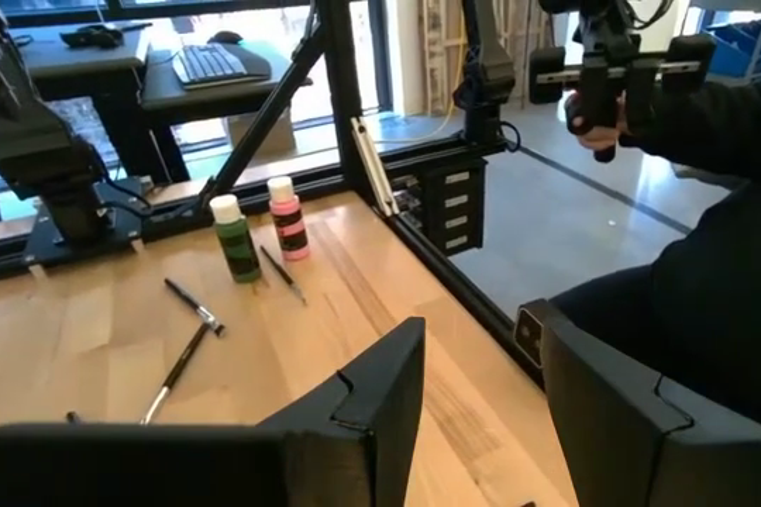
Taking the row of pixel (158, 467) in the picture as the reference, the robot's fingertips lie above it.
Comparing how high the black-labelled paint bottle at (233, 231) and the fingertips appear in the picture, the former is higher.
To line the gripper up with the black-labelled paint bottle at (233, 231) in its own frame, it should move 234 millimeters to the left and 85 millimeters down.
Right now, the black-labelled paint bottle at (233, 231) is 448 millimeters from the gripper tips.
